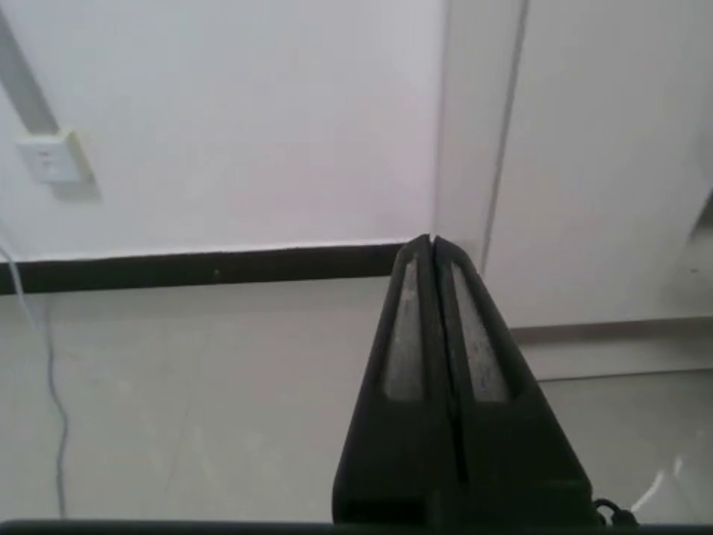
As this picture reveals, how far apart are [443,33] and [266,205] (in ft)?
1.156

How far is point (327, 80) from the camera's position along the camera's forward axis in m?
0.645

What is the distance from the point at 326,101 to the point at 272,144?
99 mm

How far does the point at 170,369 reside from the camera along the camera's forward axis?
73.2 cm

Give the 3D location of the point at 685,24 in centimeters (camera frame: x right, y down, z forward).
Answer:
(26.6, -19.7, 37.3)

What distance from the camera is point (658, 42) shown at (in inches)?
14.98

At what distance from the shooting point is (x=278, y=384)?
2.324 feet

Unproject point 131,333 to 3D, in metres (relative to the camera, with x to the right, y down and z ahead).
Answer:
(-0.350, 0.103, 0.779)

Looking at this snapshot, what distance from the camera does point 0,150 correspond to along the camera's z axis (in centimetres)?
69.3

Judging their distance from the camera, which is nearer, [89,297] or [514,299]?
[514,299]

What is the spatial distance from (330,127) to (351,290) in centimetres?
27.5

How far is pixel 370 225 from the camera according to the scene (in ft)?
2.589

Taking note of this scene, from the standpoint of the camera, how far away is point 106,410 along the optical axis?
2.269 ft

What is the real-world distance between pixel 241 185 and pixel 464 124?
0.351 metres

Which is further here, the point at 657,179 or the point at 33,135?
the point at 33,135

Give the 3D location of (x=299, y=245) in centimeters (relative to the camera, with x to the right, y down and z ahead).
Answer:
(-9.3, -3.6, 80.6)

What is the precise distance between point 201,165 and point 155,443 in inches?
15.19

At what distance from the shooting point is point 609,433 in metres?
0.636

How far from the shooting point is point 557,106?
0.412m

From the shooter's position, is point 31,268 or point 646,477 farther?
point 31,268

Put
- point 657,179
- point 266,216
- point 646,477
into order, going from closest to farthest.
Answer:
point 657,179 → point 646,477 → point 266,216

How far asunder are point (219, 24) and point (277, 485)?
57.1 cm

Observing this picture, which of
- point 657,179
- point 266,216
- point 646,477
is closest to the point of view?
point 657,179
